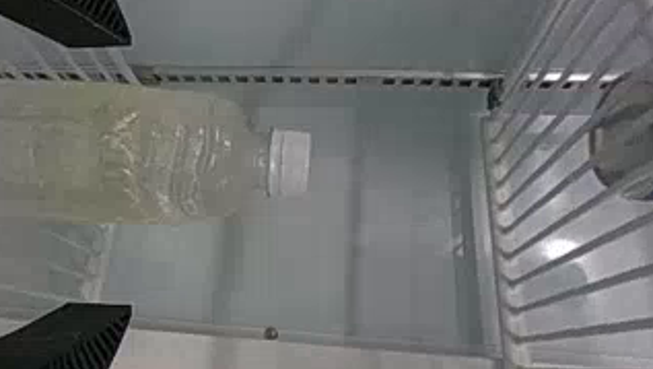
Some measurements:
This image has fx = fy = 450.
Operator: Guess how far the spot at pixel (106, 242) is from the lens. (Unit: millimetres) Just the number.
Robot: 317
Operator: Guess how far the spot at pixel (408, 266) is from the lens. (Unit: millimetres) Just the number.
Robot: 335
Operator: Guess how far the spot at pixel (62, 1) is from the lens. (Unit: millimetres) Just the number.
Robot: 128
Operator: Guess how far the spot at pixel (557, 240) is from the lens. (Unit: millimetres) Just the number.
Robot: 330
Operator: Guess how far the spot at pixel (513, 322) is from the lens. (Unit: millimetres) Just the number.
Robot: 283
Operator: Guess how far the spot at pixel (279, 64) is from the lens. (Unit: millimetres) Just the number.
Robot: 330
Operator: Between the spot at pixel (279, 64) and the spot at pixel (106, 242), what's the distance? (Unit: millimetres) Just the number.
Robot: 183
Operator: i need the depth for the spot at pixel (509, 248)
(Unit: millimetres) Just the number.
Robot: 302
